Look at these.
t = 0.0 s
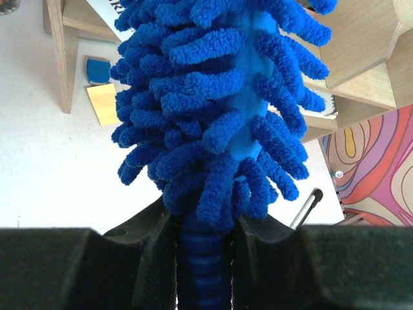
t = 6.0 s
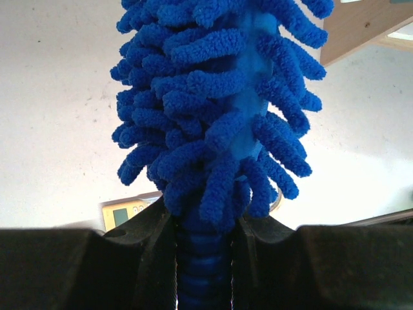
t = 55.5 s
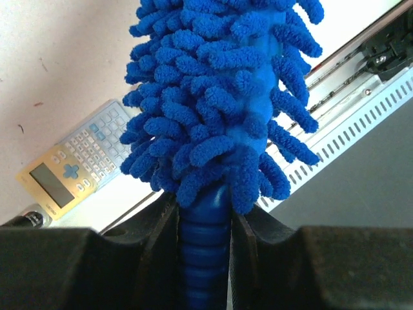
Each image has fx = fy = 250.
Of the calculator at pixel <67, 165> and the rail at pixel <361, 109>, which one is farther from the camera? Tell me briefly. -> My answer is the rail.
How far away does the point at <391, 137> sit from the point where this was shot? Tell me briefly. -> The camera is 40.7 cm from the point at <391, 137>.
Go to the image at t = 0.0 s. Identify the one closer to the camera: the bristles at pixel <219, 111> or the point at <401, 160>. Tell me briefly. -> The bristles at pixel <219, 111> is nearer.
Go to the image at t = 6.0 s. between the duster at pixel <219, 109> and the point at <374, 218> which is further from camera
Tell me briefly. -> Farther: the point at <374, 218>
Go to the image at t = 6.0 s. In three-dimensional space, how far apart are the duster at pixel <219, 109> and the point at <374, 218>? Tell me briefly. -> About 57.9 cm, straight-line.
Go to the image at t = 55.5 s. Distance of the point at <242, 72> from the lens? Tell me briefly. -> That's 9.8 cm.
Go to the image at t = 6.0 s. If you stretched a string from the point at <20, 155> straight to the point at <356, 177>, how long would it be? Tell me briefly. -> Looks like 62.6 cm.
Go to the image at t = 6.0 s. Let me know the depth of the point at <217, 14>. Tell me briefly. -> It's 8.3 cm away.
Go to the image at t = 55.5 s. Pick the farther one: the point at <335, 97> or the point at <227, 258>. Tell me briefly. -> The point at <335, 97> is farther.
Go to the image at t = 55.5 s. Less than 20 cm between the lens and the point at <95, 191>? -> No
